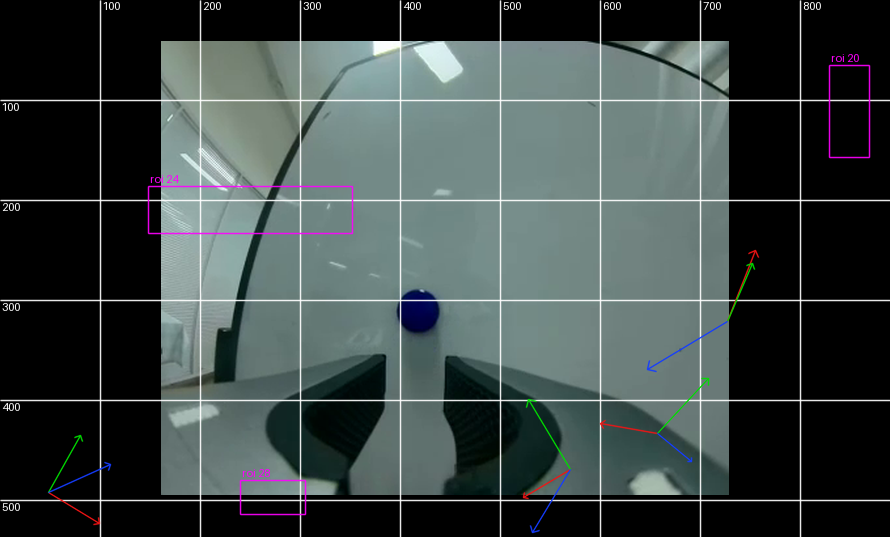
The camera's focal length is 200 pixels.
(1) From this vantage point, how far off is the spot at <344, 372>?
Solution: 7.7 cm.
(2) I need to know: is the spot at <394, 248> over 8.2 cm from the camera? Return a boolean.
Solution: True
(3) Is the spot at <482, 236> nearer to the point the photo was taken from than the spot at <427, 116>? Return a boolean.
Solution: True
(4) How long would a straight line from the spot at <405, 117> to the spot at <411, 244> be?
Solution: 15.2 cm.
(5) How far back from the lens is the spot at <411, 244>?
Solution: 14.3 cm.
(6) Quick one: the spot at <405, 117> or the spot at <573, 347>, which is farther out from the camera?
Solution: The spot at <405, 117>.
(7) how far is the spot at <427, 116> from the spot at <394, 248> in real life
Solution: 14.8 cm.
